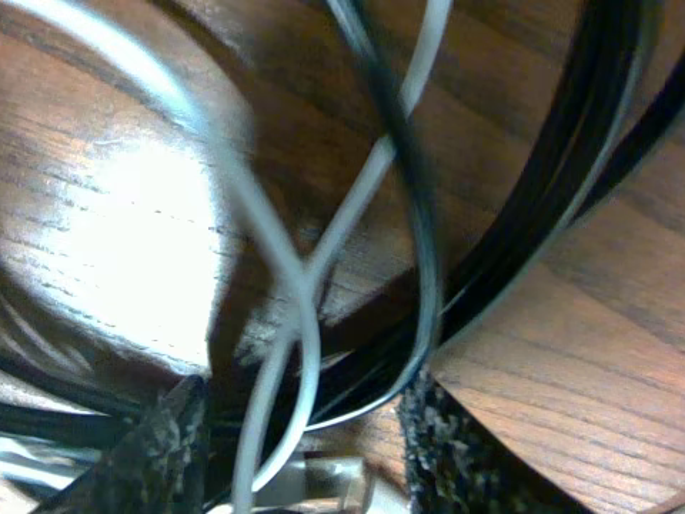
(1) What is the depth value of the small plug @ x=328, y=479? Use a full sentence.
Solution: The distance from the camera to the small plug @ x=328, y=479 is 11.4 cm.
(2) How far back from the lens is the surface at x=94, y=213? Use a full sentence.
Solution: The surface at x=94, y=213 has a depth from the camera of 8.3 cm.
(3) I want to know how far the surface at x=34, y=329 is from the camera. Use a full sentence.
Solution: The camera sees the surface at x=34, y=329 at a depth of 9.4 cm.
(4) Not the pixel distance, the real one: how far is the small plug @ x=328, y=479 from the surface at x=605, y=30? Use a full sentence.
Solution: The distance from the small plug @ x=328, y=479 to the surface at x=605, y=30 is 10.7 cm.
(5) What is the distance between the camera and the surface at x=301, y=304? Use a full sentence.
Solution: As far as I can tell, the surface at x=301, y=304 is 9.3 cm from the camera.
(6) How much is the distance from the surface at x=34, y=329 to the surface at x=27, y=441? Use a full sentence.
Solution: The Euclidean distance from the surface at x=34, y=329 to the surface at x=27, y=441 measures 3.2 cm.
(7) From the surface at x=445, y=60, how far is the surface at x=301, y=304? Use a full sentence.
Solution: The distance separating the surface at x=445, y=60 and the surface at x=301, y=304 is roughly 5.1 cm.
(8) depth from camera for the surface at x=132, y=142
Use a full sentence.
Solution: In camera coordinates, the surface at x=132, y=142 has a depth of 7.8 cm.
